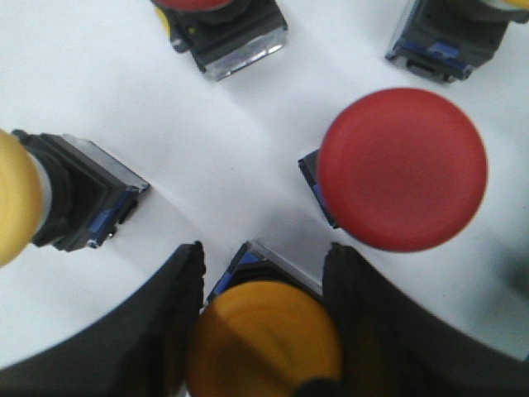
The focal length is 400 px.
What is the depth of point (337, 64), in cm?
16.8
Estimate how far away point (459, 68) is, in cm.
14.6
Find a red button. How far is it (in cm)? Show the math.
Position in the image: (402, 169)
Opposite edges: (324, 212), (476, 130)
Apparent size = √((476 − 324)² + (212 − 130)²) = 173 px
Real size ≈ 3.9 cm
Distance from the camera = focal length × real size / apparent size = 400 × 3.9 / 173 = 9.0 cm
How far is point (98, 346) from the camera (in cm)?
6.9
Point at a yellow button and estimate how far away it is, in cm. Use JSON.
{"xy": [262, 339], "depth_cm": 9.7}
